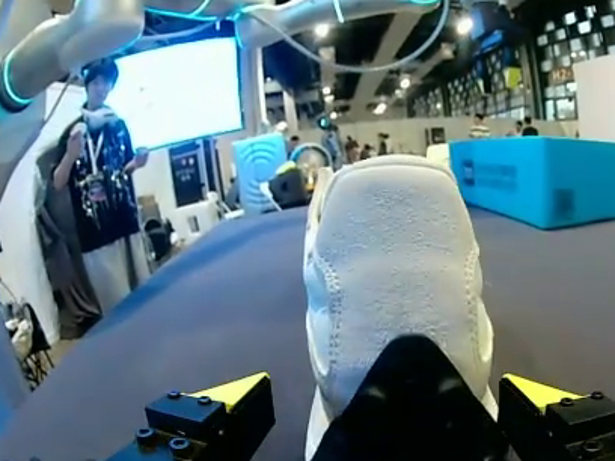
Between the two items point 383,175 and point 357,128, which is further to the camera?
point 357,128

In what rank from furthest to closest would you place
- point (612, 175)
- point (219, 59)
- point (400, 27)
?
point (400, 27)
point (219, 59)
point (612, 175)

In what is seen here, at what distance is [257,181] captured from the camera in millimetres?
3182

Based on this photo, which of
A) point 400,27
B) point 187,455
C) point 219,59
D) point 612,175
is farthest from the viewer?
point 400,27

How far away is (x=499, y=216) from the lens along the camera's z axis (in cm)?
48.9

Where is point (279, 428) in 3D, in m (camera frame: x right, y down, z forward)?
(-0.021, 0.104, 0.146)

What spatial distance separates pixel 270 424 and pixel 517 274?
0.880 feet

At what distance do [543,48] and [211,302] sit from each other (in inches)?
281.97

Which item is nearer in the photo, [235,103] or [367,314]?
[367,314]

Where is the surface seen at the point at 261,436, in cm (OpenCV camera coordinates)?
(-2.3, 8.1, 10.9)

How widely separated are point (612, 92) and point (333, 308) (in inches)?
239.76

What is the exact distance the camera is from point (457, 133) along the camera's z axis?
6.123 metres

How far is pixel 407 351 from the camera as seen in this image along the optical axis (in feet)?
0.256

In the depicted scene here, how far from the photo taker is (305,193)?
280.4 centimetres

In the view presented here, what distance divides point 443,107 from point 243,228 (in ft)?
22.701

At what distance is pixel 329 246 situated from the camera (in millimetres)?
94

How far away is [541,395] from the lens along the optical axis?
65 mm

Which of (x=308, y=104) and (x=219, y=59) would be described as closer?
(x=219, y=59)

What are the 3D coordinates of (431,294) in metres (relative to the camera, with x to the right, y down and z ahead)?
(0.034, 0.017, 0.080)

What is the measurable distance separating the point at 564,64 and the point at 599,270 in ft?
21.448

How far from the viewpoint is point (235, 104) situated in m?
1.859

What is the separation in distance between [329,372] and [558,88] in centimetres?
678.7

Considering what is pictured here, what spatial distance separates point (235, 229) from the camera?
2.560ft
